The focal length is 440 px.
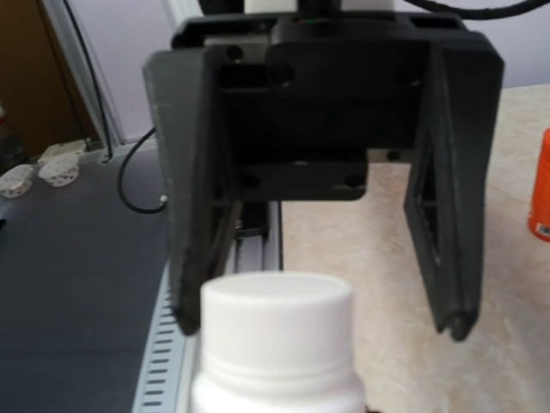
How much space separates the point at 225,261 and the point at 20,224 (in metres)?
0.612

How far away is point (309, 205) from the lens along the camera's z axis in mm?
521

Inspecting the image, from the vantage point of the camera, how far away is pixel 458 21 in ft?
0.441

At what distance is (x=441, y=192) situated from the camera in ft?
0.354

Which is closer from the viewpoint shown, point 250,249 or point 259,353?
point 259,353

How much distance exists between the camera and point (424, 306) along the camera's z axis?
37.2cm

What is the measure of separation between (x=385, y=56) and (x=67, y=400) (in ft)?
1.293

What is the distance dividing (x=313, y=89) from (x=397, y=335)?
0.923 ft

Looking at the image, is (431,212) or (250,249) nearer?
(431,212)

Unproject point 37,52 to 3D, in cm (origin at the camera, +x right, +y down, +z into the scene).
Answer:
(-39.6, -26.2, 66.9)

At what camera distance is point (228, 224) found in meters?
0.147

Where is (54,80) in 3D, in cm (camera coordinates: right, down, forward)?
(-37.8, -22.0, 70.4)

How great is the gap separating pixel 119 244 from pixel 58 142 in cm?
38.4

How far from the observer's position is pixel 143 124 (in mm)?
757

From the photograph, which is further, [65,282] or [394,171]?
[394,171]

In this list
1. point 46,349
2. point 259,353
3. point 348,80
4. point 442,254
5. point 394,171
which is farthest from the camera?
point 394,171

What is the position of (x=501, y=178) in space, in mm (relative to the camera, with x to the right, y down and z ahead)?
(276, -34, 488)

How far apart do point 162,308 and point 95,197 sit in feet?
0.922

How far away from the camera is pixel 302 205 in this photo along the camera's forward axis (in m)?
0.524

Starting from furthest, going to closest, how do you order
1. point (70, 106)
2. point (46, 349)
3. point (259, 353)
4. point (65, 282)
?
point (70, 106)
point (65, 282)
point (46, 349)
point (259, 353)

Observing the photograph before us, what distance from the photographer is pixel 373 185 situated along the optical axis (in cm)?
52.6

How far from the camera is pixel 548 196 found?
0.368 metres

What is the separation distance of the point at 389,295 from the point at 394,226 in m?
0.096
